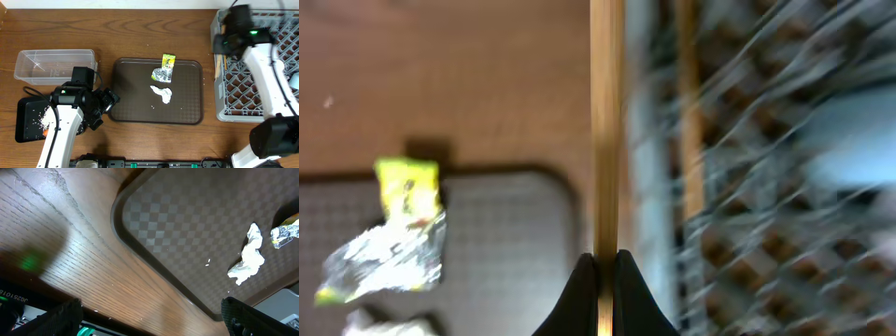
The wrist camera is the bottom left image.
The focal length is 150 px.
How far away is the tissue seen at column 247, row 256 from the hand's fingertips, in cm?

~25.2 centimetres

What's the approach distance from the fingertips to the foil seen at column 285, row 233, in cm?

~18.8 centimetres

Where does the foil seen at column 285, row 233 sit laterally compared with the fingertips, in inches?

right: 9.6 inches

